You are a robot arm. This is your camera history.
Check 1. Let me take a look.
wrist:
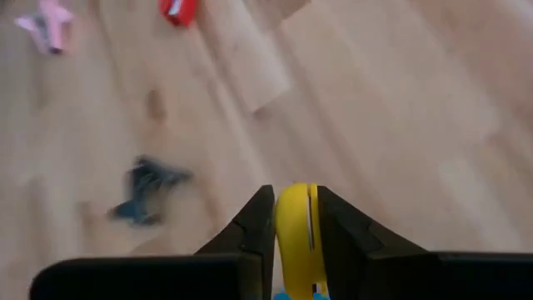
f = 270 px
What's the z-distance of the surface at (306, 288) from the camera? 84mm
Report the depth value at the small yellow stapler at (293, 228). 87mm
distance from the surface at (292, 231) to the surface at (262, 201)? 13mm
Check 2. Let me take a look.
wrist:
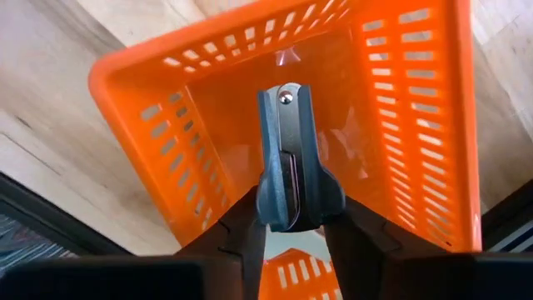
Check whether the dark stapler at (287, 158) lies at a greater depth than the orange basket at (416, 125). no
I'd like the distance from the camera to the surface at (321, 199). 82mm
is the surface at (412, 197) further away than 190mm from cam no
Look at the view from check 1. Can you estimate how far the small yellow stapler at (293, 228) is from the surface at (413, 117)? 109mm
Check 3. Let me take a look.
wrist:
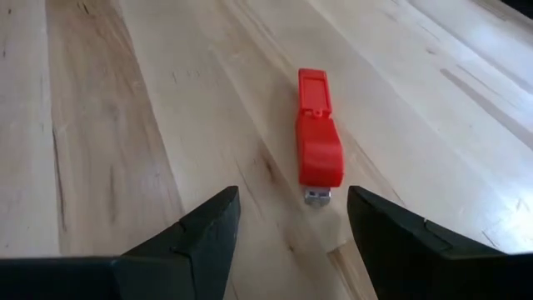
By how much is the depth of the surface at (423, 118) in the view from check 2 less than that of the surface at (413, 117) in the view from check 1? 41mm
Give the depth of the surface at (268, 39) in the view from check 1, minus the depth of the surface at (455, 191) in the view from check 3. 75mm
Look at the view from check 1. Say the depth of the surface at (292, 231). 87mm
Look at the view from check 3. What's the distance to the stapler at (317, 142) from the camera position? 110mm
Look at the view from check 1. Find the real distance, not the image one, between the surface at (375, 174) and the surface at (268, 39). 122mm
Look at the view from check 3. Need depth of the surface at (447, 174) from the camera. 128mm
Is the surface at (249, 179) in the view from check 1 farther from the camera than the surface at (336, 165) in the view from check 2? yes
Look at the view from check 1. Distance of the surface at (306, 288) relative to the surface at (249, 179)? 105mm
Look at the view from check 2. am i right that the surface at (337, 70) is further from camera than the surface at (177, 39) yes
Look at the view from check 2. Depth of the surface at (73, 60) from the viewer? 125mm
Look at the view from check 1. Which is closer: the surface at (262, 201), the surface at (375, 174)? the surface at (262, 201)
